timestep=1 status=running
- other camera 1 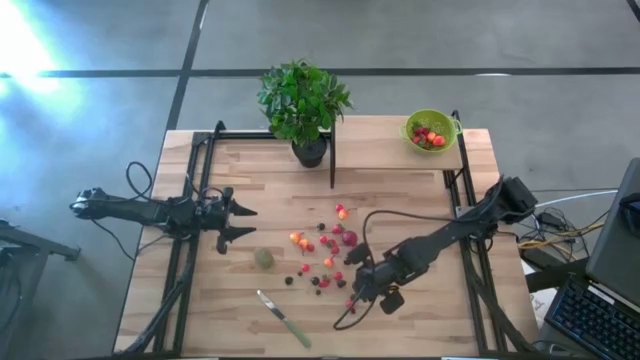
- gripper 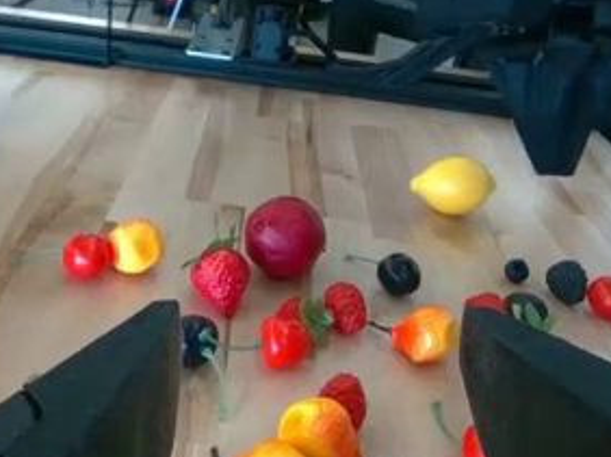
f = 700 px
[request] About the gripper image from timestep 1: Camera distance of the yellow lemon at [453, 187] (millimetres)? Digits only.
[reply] 518
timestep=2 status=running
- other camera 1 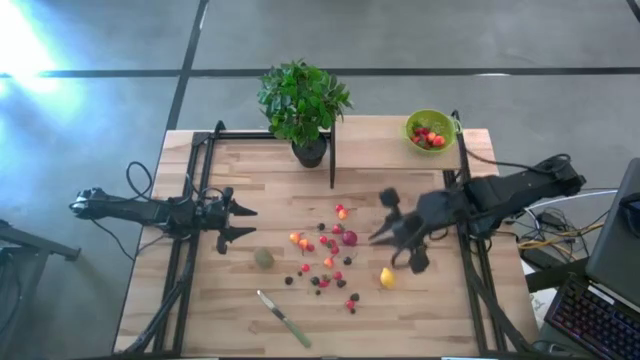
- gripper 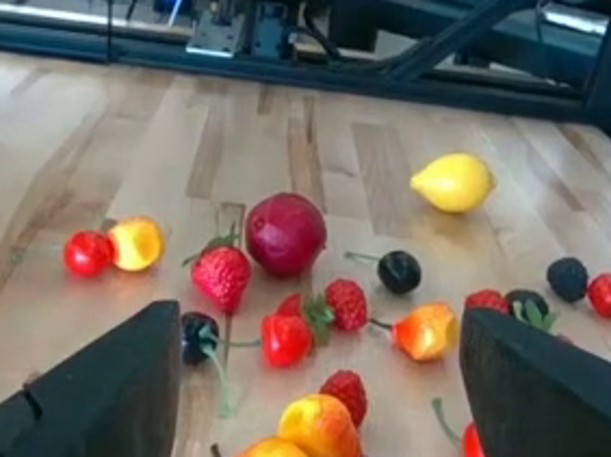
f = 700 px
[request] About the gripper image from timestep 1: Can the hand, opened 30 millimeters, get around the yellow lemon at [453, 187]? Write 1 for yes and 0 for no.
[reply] 0
